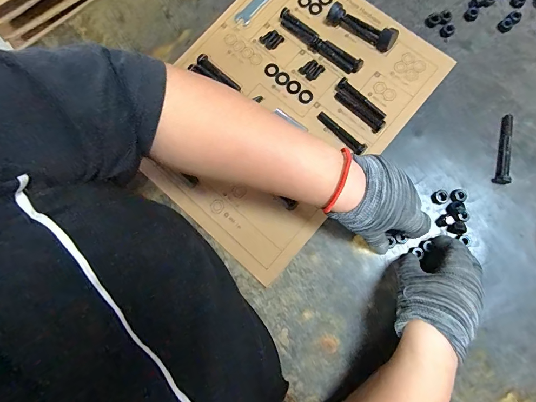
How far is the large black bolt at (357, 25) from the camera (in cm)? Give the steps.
Endpoints: (327, 12), (395, 43)
Physical span ≈ 10.1 cm
Apparent span = √((395 - 327)² + (43 - 12)²) = 75 px
Focal length ≈ 320 px
Distance = focal length × physical span / apparent span = 320 × 10.1 / 75 = 43.1 cm
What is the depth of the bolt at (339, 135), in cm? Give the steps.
Endpoints: (317, 116), (364, 152)
Physical span ≈ 7.6 cm
Apparent span = √((364 - 317)² + (152 - 116)²) = 59 px
Distance = focal length × physical span / apparent span = 320 × 7.6 / 59 = 41.2 cm
